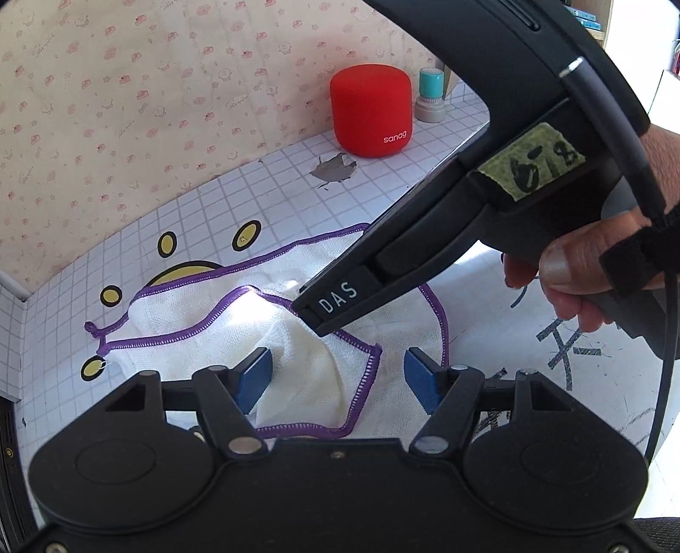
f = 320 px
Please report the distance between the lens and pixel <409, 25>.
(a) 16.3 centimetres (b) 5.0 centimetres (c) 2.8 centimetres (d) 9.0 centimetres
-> (b)
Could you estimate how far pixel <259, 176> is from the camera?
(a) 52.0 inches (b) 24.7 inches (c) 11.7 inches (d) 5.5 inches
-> (c)
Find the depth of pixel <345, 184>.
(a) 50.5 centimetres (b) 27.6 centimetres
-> (b)
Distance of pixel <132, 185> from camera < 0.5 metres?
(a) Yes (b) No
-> (a)
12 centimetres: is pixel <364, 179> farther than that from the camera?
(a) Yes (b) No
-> (a)
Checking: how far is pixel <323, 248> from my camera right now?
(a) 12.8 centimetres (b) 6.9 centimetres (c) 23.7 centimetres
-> (c)
